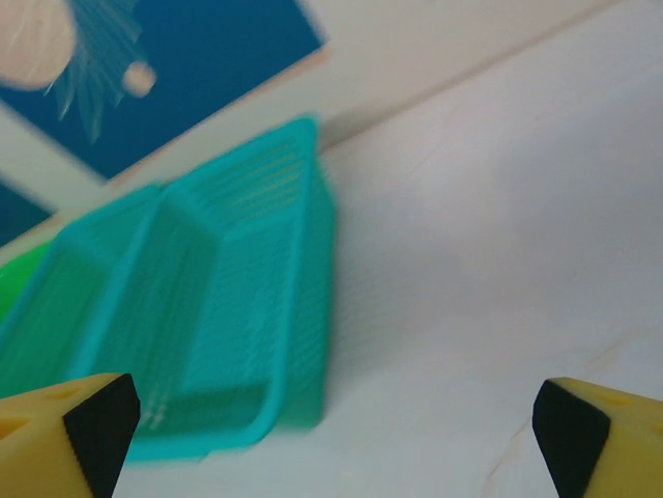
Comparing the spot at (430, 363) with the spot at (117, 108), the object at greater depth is the spot at (117, 108).
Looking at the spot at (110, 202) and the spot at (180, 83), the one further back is the spot at (110, 202).
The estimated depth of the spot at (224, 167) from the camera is 51.5cm.
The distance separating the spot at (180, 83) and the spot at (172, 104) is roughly 3.4cm.
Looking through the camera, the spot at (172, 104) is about 53.9cm away.
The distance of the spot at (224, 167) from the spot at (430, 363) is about 34.5cm.
